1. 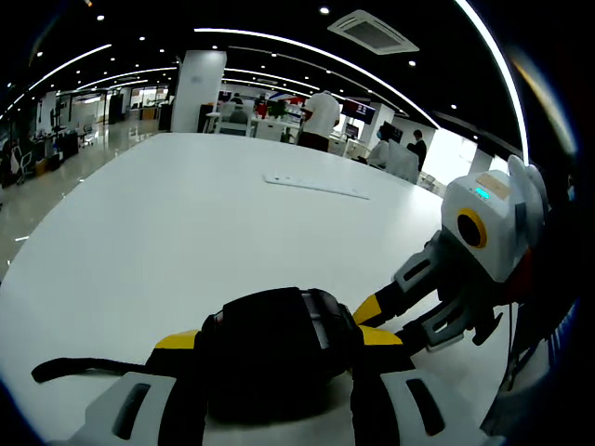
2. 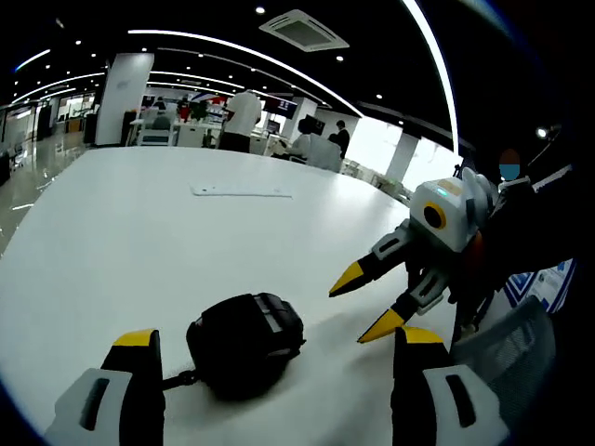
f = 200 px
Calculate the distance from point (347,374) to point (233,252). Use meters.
0.231 metres
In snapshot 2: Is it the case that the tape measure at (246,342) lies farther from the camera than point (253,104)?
no
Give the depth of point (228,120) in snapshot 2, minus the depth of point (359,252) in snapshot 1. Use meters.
2.067 metres
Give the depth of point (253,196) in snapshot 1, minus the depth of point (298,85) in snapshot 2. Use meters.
-4.308 metres
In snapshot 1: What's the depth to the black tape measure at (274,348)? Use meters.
0.067 metres
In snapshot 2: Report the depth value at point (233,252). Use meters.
0.295 metres
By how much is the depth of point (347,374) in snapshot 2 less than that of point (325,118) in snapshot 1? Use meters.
2.166 metres
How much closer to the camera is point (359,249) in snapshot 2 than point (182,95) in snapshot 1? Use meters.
3.258 metres
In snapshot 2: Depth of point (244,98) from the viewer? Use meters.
2.212 metres
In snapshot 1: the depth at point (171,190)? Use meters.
0.300 metres
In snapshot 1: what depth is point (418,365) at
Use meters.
0.140 metres
